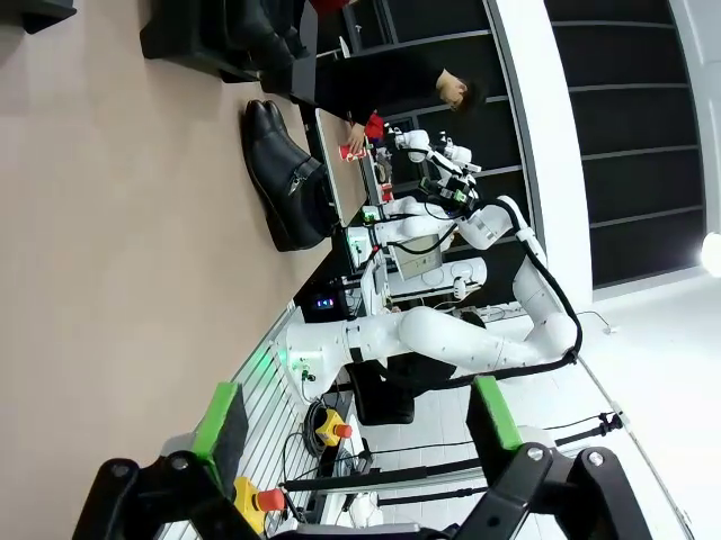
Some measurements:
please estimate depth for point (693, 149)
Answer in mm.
3874 mm, roughly.
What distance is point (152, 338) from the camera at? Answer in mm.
I'd estimate 347 mm.
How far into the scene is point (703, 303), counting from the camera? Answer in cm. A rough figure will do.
374 cm from the camera.
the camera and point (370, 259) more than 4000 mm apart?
No
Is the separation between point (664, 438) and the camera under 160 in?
Yes
